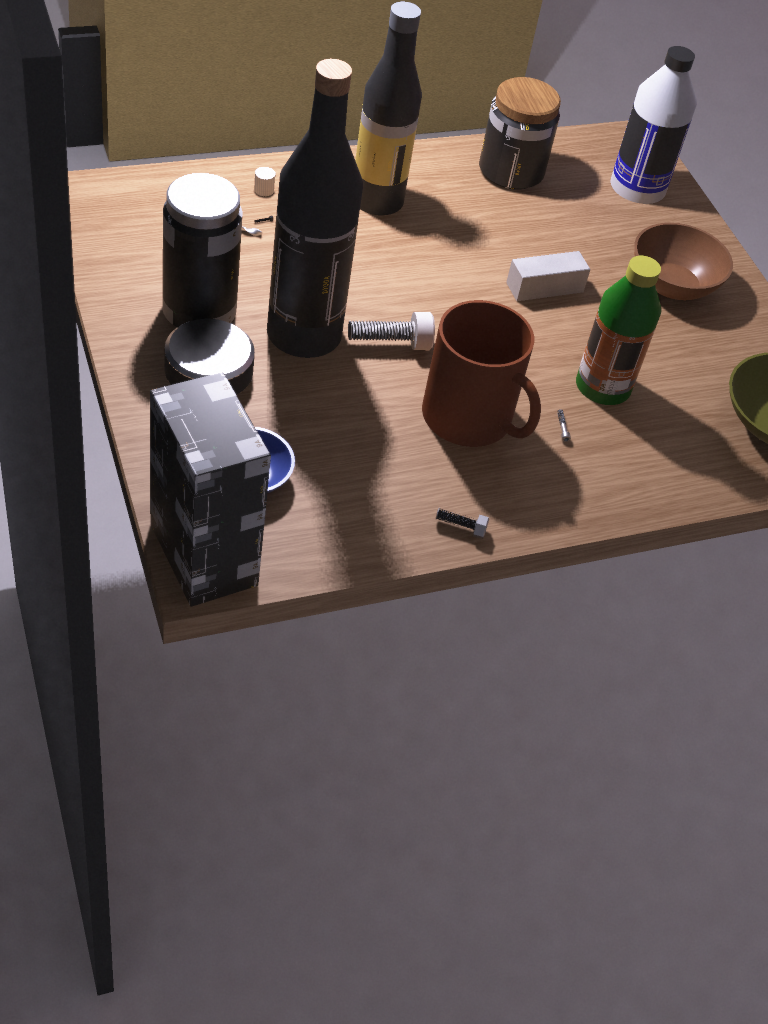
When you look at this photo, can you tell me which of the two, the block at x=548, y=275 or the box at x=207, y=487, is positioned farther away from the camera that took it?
the block

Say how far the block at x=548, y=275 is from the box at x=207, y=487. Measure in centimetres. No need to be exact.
roughly 55cm

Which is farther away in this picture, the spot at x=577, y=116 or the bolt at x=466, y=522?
the spot at x=577, y=116

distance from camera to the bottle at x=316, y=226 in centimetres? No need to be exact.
roughly 125cm

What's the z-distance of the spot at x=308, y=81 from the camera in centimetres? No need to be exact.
roughly 272cm

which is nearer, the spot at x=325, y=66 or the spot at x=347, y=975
the spot at x=325, y=66

